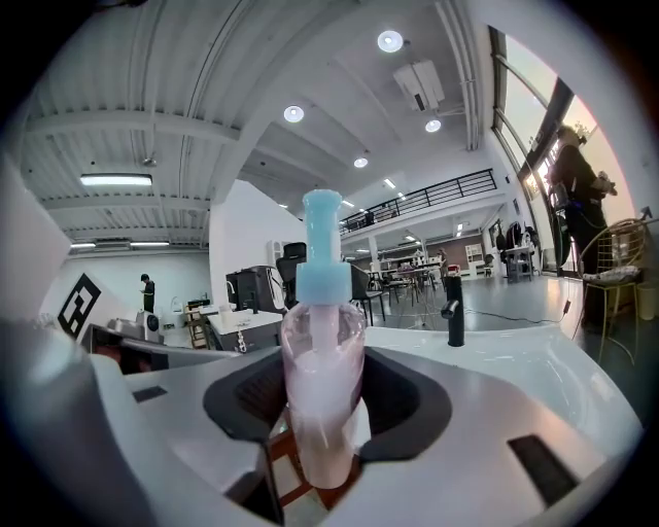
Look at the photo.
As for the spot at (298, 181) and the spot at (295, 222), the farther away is the spot at (298, 181).
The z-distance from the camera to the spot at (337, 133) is four hundred forty-nine centimetres.
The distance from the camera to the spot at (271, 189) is six hundred eighty-four centimetres.
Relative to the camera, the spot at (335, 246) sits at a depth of seven centimetres.
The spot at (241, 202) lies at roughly three hundred twenty-nine centimetres from the camera.
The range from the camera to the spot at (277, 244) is three hundred ninety-nine centimetres.
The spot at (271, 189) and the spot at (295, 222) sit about three hundred sixty centimetres from each other.
